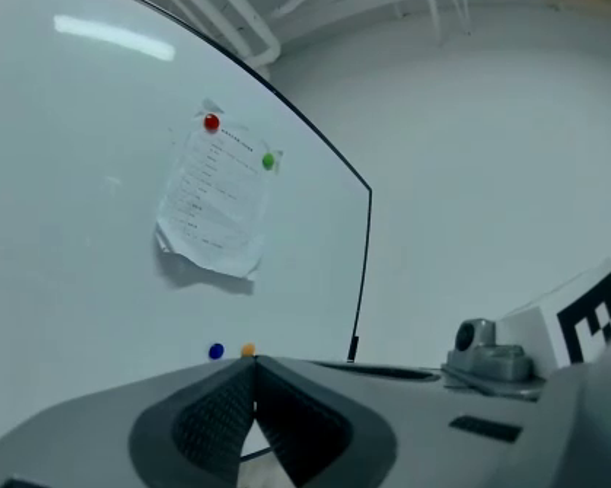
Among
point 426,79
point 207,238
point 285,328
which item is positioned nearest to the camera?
point 207,238

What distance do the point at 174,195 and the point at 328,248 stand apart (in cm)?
44.5

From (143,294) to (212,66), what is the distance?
451 millimetres

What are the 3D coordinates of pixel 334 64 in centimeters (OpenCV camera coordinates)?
(29.4, -138.9, 148.6)

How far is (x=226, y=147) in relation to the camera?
369 mm

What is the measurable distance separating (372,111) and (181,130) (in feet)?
4.26

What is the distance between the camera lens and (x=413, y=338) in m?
0.87

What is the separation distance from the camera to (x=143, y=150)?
0.822ft

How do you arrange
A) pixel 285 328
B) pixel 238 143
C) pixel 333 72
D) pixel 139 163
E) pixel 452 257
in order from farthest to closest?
pixel 333 72 → pixel 452 257 → pixel 285 328 → pixel 238 143 → pixel 139 163

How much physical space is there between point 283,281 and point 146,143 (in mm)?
377

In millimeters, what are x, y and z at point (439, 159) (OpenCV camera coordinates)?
(683, -413, 1038)

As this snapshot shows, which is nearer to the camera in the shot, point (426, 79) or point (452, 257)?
point (452, 257)

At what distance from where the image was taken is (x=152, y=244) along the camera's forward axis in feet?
0.86

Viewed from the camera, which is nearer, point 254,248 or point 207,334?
point 207,334

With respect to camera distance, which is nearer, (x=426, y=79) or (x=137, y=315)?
(x=137, y=315)

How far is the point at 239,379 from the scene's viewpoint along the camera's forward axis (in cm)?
8.7

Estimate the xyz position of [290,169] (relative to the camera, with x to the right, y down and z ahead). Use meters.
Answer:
(-0.031, -0.177, 0.513)

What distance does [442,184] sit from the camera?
1.00 meters

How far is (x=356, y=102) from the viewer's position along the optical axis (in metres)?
1.32

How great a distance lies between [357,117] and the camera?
128.3 centimetres

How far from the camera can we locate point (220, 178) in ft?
1.18

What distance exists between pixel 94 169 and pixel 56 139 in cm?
6.9

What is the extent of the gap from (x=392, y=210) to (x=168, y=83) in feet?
3.34
